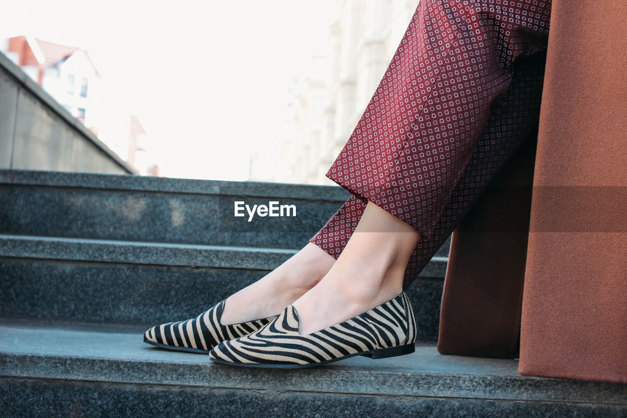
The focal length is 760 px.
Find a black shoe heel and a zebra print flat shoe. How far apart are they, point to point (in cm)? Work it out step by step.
Black shoe heel: pixel (391, 351), depth ≈ 93.6 cm
Zebra print flat shoe: pixel (324, 342), depth ≈ 90.5 cm
Gap in the image plane ≈ 8.5 cm
Depth gap = 93.6 − 90.5 = 3.1 cm
Distance = √(gap in the image plane² + depth gap²) = √(8.5² + 3.1²) = 9.0 cm
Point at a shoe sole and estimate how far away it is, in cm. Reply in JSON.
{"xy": [364, 353], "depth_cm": 92.8}
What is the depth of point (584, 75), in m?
0.911
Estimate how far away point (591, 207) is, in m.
0.898
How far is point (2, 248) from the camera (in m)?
1.276
